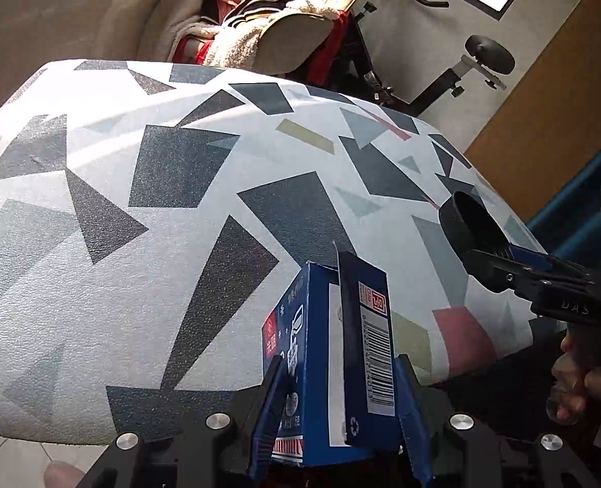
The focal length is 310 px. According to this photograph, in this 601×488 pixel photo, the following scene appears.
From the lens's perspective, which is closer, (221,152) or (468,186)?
(221,152)

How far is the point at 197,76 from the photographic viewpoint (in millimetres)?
468

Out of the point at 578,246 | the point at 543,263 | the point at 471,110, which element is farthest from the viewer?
the point at 471,110

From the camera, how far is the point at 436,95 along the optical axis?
1.029 m

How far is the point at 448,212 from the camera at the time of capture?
220 mm

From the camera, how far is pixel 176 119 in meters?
0.356

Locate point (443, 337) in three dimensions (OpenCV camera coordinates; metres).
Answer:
(0.132, 0.085, 0.260)

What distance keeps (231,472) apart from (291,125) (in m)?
0.441

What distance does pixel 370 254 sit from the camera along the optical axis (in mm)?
301

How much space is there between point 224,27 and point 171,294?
94.0 cm

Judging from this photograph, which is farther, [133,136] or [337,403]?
[133,136]

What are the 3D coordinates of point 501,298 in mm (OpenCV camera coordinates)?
(252, 64, 333)

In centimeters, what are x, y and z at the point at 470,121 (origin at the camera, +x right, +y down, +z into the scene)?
(73.2, -57.4, 118.4)

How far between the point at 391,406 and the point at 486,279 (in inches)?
5.20

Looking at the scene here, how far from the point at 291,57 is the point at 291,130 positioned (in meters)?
0.694

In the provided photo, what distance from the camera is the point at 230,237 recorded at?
0.844 ft

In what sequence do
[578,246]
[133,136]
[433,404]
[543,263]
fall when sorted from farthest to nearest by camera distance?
[578,246] → [133,136] → [543,263] → [433,404]

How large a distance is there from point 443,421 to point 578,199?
85.8 cm

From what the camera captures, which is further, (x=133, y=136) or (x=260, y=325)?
(x=133, y=136)

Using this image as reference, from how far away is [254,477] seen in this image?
5.8 cm

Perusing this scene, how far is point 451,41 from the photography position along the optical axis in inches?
42.68

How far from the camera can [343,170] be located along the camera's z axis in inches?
15.52

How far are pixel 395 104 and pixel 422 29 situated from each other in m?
0.485
